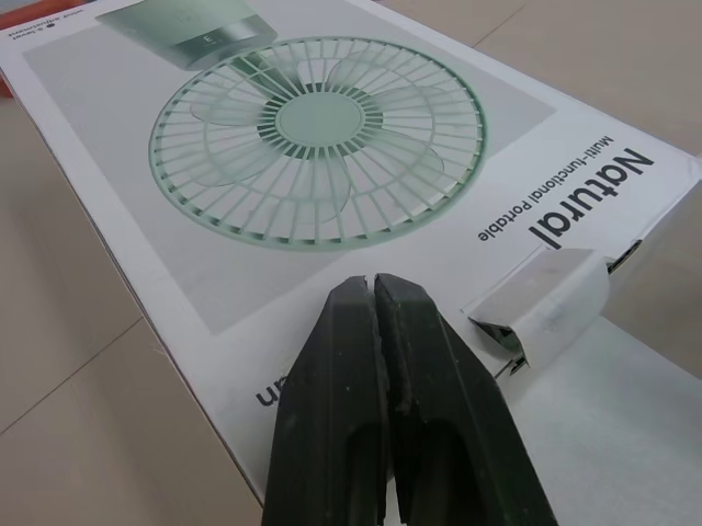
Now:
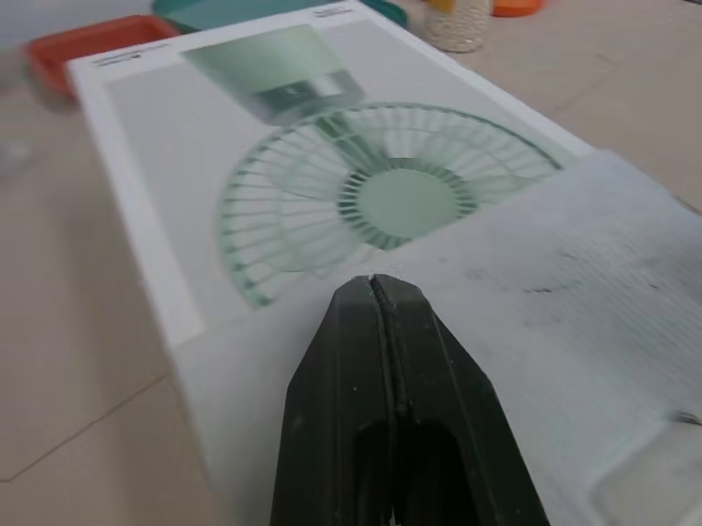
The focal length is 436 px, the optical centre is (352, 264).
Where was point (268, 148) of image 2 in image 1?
[190, 90]
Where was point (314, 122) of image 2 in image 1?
[230, 62]
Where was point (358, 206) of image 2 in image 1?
[276, 127]
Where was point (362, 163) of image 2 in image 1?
[277, 92]
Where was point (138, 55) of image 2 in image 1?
[53, 23]
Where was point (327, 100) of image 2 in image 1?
[241, 43]
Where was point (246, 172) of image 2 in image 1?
[171, 112]
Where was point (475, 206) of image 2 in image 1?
[380, 114]
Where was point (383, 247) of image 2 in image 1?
[300, 156]
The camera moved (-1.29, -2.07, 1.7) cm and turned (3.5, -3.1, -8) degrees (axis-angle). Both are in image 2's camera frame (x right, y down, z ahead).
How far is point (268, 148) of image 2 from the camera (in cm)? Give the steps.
In image 1: (190, 90)
Lens distortion: small
Corrected for the turn = (190, 90) rotated by (-3.5, 3.1, 8) degrees = (242, 104)
Parallax in y = 104 - 148 = -44 px
Pixels from centre = 104 - 264 = -160 px
Depth = (focal length * move down - pixels from centre * move ahead) / parallax = (436 * (-2.07) - (-160) * 1.7) / (-44) = (-902.52 - (-272)) / (-44) = -630.52 / (-44) = 14.3 cm
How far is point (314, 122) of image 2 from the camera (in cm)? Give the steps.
In image 1: (230, 62)
Lens distortion: small
Corrected for the turn = (230, 62) rotated by (-3.5, 3.1, 8) degrees = (284, 83)
Parallax in y = 83 - 122 = -39 px
Pixels from centre = 83 - 264 = -181 px
Depth = (focal length * move down - pixels from centre * move ahead) / parallax = (436 * (-2.07) - (-181) * 1.7) / (-39) = (-902.52 - (-307.7)) / (-39) = -594.82 / (-39) = 15.3 cm
